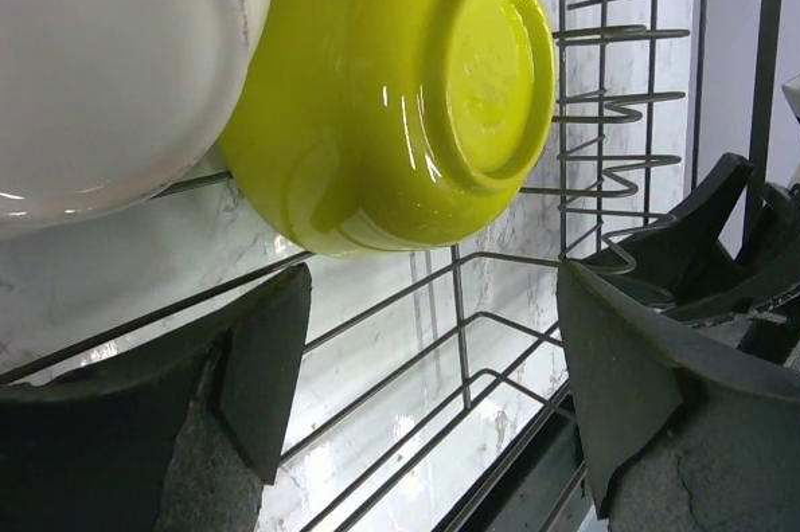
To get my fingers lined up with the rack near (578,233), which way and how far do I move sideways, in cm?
10.8 cm to the right to line up with the rack near (578,233).
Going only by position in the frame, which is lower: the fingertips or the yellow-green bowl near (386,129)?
The fingertips are lower in the frame.
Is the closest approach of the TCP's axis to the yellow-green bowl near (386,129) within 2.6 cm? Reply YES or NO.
NO.
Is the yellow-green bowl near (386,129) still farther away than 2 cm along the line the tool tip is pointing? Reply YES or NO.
NO.
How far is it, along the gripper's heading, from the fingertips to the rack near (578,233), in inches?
The rack near (578,233): 6.3 in.
